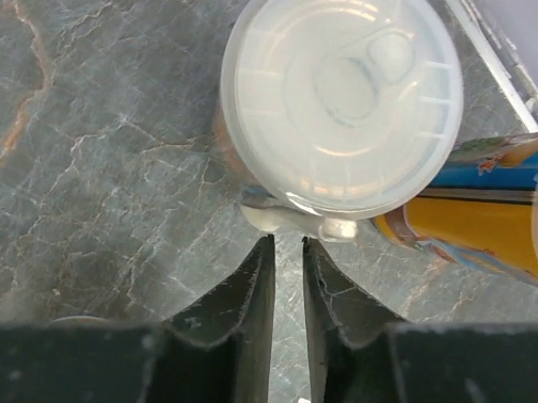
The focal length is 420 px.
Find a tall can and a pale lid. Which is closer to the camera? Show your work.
Tall can: pixel (534, 208), depth: about 13.1 cm
Pale lid: pixel (342, 75), depth: about 10.9 cm
Compare the depths: 10.9 < 13.1
Closer: pale lid
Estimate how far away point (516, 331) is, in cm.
3.4
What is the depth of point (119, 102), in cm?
22.5
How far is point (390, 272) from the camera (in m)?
0.267
